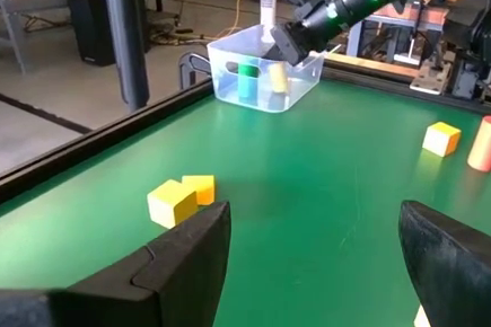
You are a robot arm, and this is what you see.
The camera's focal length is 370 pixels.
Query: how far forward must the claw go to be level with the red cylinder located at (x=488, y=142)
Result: 304 millimeters from the fingertips.
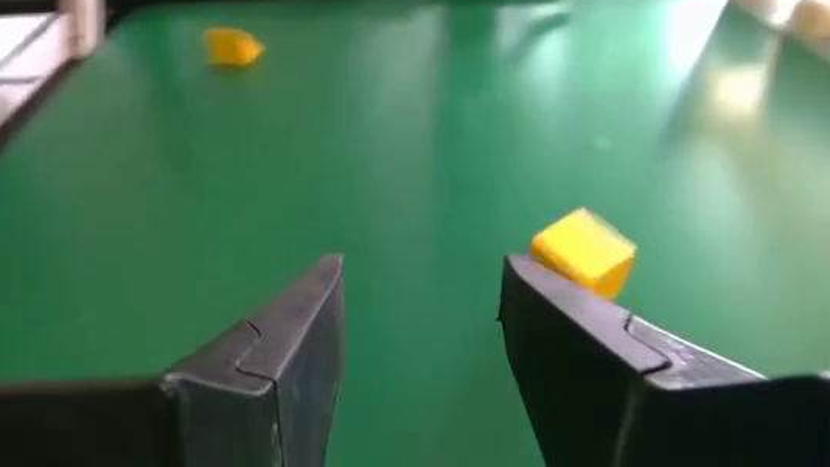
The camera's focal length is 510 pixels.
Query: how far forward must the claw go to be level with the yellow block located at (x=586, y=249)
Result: 81 millimeters from the fingertips.
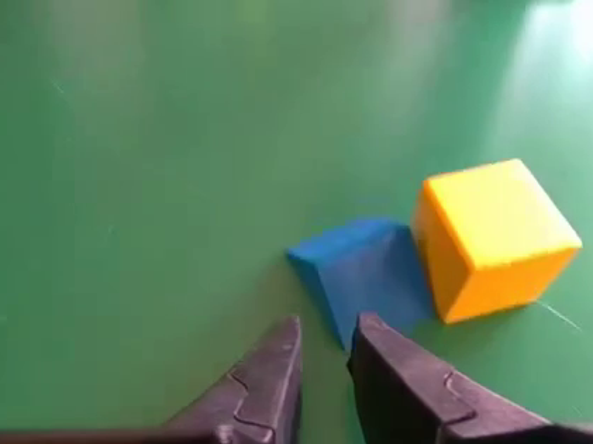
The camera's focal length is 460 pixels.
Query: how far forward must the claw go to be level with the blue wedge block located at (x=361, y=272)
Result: 21 millimeters from the fingertips.
